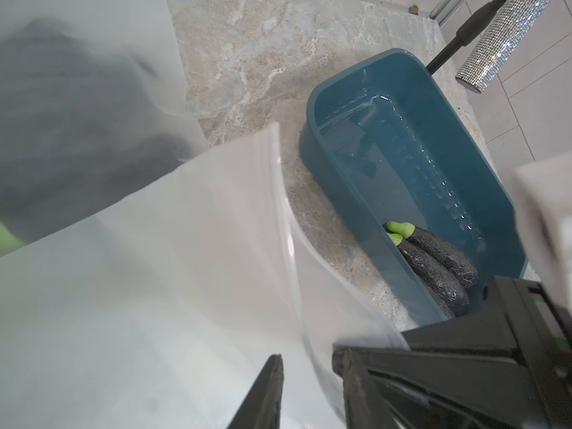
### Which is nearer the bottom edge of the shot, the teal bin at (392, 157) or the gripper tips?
The gripper tips

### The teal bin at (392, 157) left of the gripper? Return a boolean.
False

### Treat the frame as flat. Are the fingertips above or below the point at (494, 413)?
Above

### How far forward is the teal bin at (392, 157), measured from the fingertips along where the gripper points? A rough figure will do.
Approximately 32 cm

